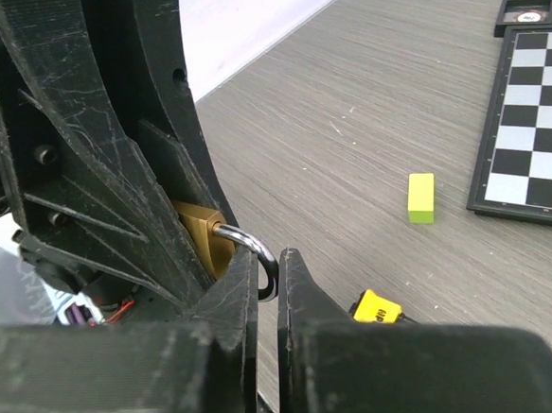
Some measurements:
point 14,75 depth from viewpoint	119 mm.
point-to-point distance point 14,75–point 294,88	554 mm.
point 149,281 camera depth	155 mm.
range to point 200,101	698 mm.
